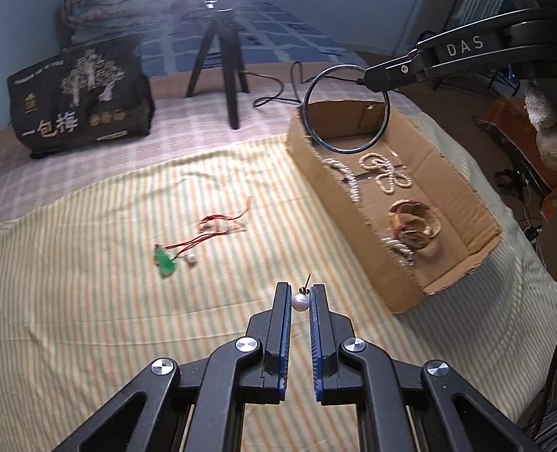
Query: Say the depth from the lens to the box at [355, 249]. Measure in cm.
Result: 27.1 centimeters
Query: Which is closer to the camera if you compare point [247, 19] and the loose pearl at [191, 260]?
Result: the loose pearl at [191, 260]
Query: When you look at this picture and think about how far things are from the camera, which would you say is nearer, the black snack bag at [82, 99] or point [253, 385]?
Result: point [253, 385]
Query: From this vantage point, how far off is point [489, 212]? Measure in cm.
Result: 25.8 centimeters
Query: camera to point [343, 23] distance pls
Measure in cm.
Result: 147.2 centimeters
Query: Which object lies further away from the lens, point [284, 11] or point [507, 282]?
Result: point [284, 11]
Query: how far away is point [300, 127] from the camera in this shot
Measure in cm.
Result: 28.7 centimeters
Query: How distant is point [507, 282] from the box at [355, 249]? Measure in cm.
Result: 24.6 centimeters
